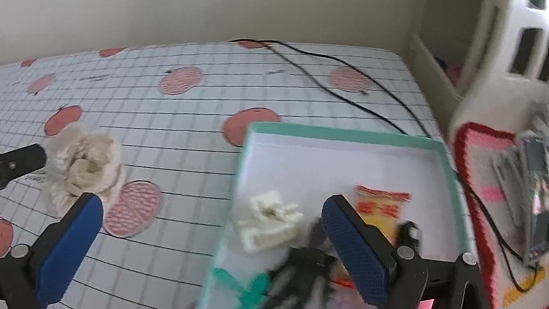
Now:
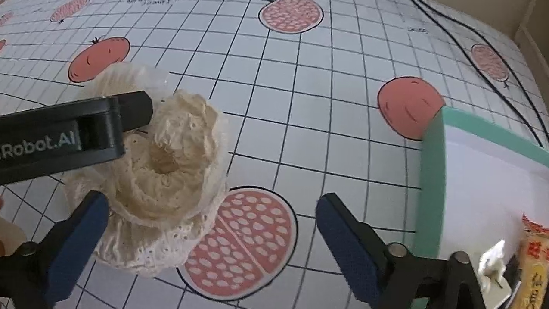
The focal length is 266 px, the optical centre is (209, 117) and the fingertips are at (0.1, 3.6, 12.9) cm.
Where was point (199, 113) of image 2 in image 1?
[106, 141]
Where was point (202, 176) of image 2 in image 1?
[103, 170]
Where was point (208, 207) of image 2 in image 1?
[110, 188]
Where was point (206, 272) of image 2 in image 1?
[115, 224]
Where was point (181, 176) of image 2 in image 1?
[98, 172]
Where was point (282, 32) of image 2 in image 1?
[171, 94]
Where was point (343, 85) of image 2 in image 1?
[202, 122]
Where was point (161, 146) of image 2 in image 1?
[91, 160]
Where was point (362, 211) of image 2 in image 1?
[199, 189]
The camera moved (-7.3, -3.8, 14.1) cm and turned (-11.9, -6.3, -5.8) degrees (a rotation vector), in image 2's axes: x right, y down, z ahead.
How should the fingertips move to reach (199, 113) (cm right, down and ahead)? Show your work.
In image 1: (106, 141)
Lens distortion: too large to triangulate
Depth by eye ≈ 13.2 cm
Right of the camera = (x − centre x) × depth ÷ focal length = (199 − 209) × 13.2 ÷ 266 = -0.5 cm
Down from the camera = (y − centre y) × depth ÷ focal length = (113 − 117) × 13.2 ÷ 266 = -0.2 cm
From the fingertips = (right, down, depth) − fingertips = (-0.5, -0.2, 13.2) − (0.1, 3.6, 12.9) = (-0.6, -3.8, 0.3) cm
If I closed now, would that point be between the fingertips? no
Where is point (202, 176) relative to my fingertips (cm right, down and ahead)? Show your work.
In image 1: (103, 170)
Lens distortion: small
Without the rotation = (103, 170) rotated by (11.9, 6.3, 5.8) degrees = (135, 104)
Disparity in y = 104 − 176 = -72 px
Pixels from centre = 104 − 117 = -13 px
Depth = (focal length × move down − pixels from centre × move ahead) ÷ disparity = (266 × (-3.8) − (-13) × 14.1) ÷ (-72) = (-1010.8 − (-183.3)) ÷ (-72) = -827.5 ÷ (-72) = 11.5 cm
Right of the camera = (x − centre x) × depth ÷ focal length = (202 − 209) × 11.5 ÷ 266 = -0.3 cm
Down from the camera = (y − centre y) × depth ÷ focal length = (176 − 117) × 11.5 ÷ 266 = 2.6 cm
From the fingertips = (right, down, depth) − fingertips = (-0.3, 2.6, 11.5) − (0.1, 3.6, 12.9) = (-0.4, -1.0, -1.4) cm
If I closed now, would that point be between the fingertips? maybe
